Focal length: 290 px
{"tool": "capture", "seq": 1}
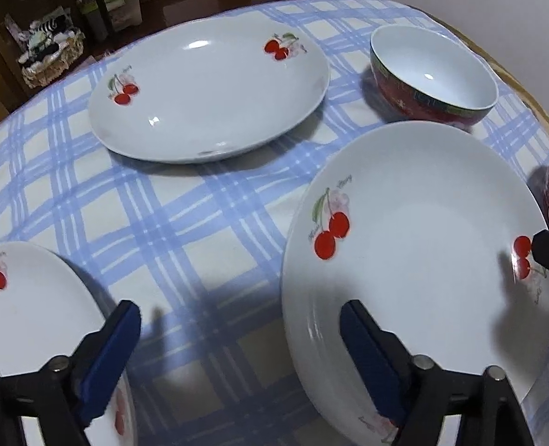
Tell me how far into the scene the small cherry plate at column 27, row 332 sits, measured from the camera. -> 0.121 m
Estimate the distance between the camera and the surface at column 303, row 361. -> 0.113 m
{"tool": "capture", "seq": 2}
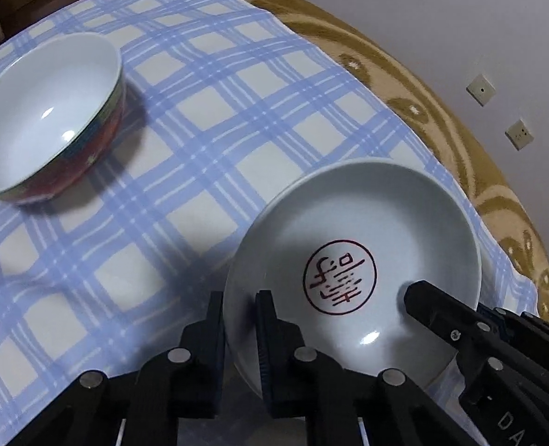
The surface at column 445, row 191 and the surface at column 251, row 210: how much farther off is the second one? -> 0.042 m
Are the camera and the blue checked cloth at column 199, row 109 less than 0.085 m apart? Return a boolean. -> false
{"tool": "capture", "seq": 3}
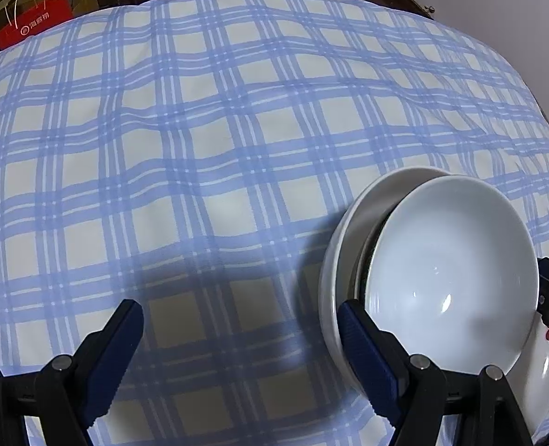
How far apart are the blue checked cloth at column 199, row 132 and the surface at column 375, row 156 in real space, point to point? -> 0.128 m
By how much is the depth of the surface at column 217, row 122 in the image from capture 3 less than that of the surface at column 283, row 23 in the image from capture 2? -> 0.046 m
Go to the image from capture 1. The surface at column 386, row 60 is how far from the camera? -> 0.191 m
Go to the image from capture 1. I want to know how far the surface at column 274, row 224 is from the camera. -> 0.153 m
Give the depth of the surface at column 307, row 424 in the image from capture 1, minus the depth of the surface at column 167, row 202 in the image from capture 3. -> -0.048 m
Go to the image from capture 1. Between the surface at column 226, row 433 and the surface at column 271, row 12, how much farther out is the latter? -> 0.146 m
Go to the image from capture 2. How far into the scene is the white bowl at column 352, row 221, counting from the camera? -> 0.142 m
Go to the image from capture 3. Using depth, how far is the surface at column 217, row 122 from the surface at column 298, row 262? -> 0.111 m
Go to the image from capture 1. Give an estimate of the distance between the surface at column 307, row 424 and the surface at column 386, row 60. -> 0.251 m
